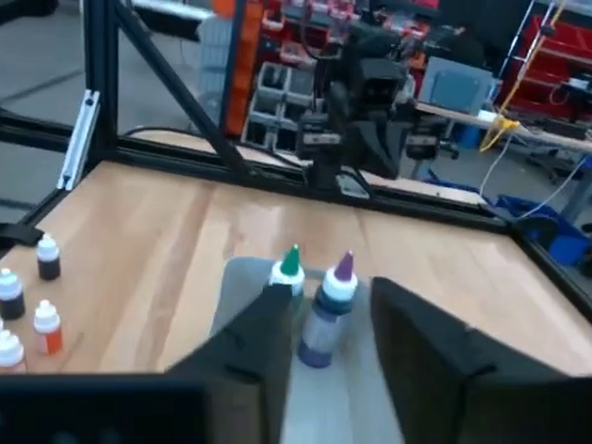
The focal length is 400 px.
**What's the depth to the point at (220, 123)? Measure in metres. A rough figure will do. Digits only.**
2.58

**Let me know the depth of the point at (424, 408). Measure in metres. A rough figure will do. Digits only.**
0.07

**How far off is the point at (392, 223) from whoever took this picture? Measure in metres. A rough figure will do. Digits only.**
0.67

**what depth is the point at (210, 191) at
Measure in metres. A rough figure will do. Digits only.**
0.62

**Which is the far one, the point at (95, 164) or the point at (586, 349)?**
point at (95, 164)

**the depth at the point at (144, 264)? Measure in metres. A rough figure will do. Digits only.**
0.44

**If I drew a straight line from the point at (392, 223) to the point at (424, 408), how long would it be? Measure in metres. A rough figure will do. Digits only.**
0.62

